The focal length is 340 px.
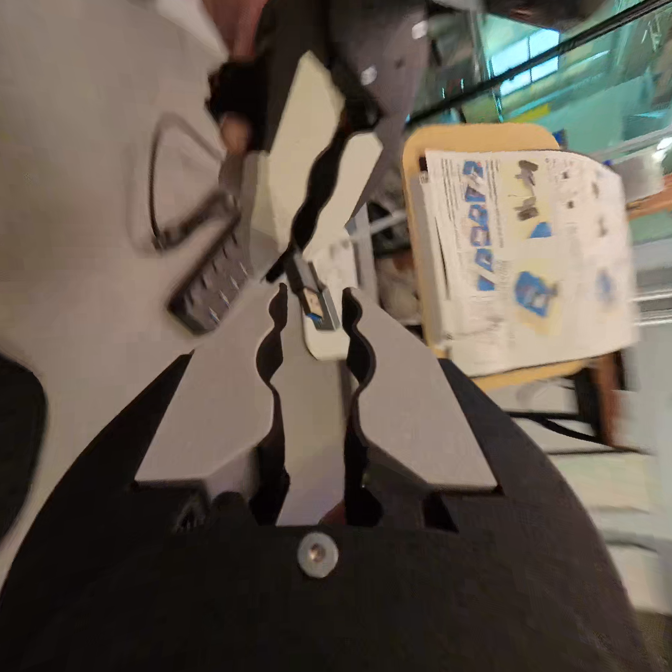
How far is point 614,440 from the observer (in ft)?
4.475

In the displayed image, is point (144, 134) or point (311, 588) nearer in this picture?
point (311, 588)

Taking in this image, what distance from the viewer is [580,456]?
127.9 cm

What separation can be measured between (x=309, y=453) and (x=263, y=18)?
425mm

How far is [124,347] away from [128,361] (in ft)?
0.037

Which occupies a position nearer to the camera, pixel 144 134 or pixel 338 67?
pixel 338 67

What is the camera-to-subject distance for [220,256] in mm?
321

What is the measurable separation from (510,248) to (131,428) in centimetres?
48.1

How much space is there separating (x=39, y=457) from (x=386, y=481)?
24.0 cm

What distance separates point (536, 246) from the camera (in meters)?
0.457

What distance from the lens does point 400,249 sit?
211.6cm

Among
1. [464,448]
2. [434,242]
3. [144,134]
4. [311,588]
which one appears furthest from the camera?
[434,242]

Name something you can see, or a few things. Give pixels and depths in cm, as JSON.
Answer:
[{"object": "dark USB hub", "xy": [213, 281], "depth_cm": 31.1}, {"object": "plug", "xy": [315, 303], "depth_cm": 15.2}]

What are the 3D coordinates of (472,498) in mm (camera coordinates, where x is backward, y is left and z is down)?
(-64, -24, 29)

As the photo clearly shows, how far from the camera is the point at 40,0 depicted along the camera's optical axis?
0.226 metres

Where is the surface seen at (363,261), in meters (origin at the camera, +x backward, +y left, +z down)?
(-0.654, -0.052, -0.147)

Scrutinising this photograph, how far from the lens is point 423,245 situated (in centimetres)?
40.8

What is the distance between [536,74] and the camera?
16.035 ft
